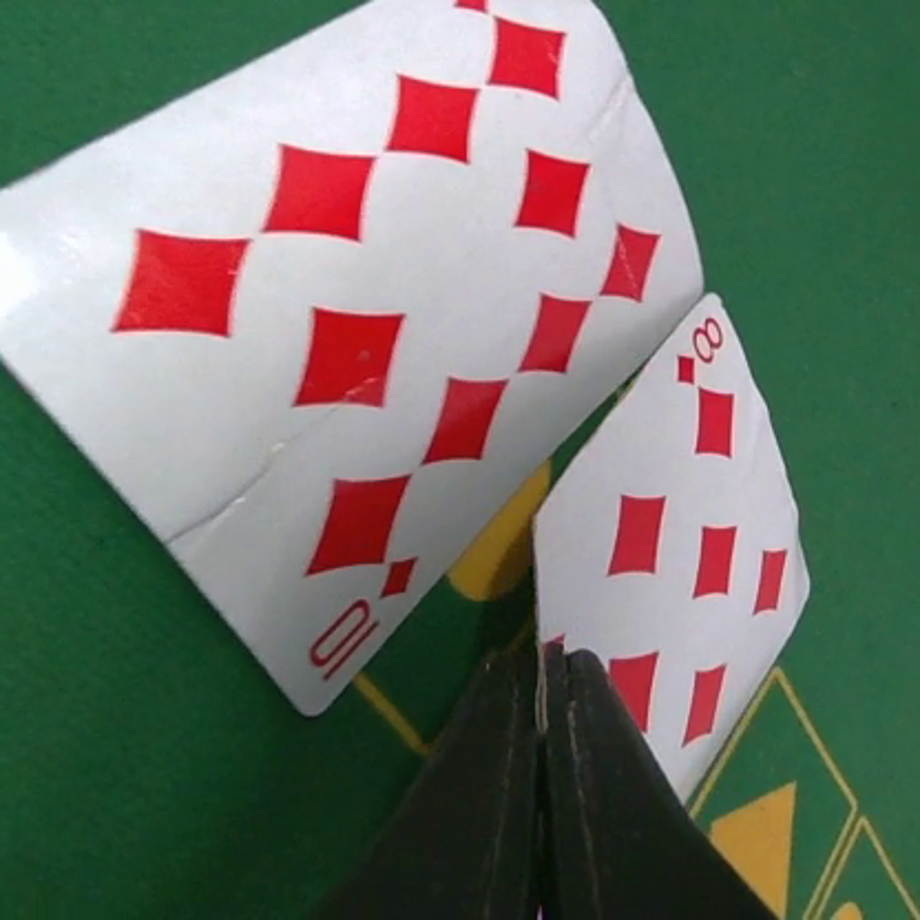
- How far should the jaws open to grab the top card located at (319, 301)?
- 59 mm.
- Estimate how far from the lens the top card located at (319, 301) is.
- 89 mm.
